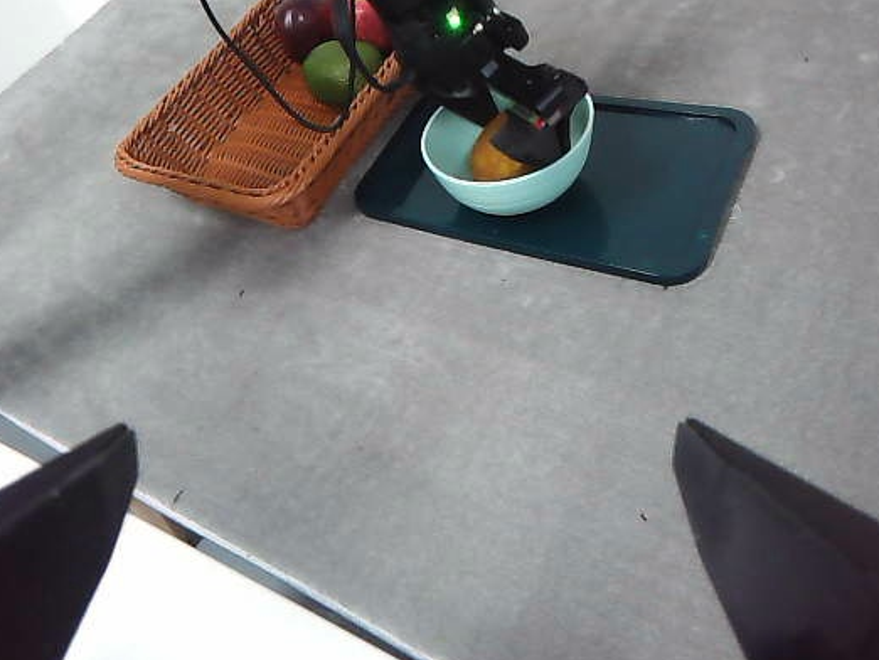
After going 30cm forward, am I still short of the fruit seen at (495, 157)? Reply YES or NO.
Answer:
YES
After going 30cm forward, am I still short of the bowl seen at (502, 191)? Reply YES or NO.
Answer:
YES
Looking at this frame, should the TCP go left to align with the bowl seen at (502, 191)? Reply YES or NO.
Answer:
NO
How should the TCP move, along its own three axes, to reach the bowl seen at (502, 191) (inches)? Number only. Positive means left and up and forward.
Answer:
[-2.5, -2.5, 14.7]
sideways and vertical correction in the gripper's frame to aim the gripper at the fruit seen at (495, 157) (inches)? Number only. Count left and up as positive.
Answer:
[-2.4, -1.9]
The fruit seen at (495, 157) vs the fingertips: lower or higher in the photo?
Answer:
higher
